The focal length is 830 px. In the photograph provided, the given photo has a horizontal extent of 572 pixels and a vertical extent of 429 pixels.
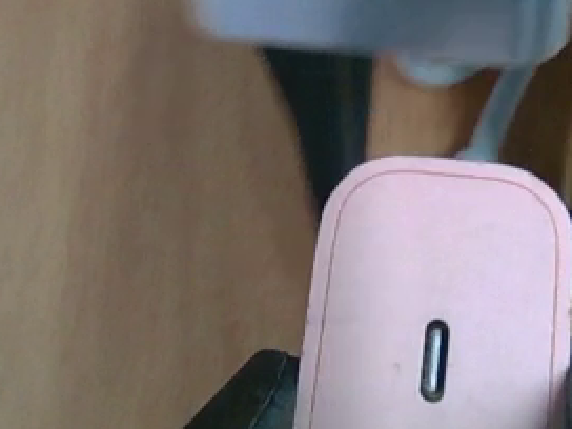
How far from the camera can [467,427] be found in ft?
0.27

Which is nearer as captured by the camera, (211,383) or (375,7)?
(375,7)

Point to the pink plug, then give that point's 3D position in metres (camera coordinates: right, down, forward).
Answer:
(432, 394), at (0.015, 0.018, 0.085)

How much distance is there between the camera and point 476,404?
0.274 ft

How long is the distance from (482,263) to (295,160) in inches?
5.55

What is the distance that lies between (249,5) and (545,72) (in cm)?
13.9

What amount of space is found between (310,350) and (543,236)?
0.03 m

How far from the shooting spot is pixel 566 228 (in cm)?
8.5

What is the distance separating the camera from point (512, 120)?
0.690 feet

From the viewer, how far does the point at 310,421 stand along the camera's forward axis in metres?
0.09

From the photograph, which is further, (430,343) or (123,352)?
(123,352)

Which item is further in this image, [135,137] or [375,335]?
[135,137]

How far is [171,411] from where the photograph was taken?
216 mm

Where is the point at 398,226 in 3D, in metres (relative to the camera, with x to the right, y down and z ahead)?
(0.012, 0.001, 0.088)

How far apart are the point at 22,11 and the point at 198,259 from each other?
3.94 inches

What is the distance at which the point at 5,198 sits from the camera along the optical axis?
0.24 m

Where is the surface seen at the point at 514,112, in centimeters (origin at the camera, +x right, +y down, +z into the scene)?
(6.0, -2.6, 20.9)

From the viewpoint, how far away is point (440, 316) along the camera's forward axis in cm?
8.6
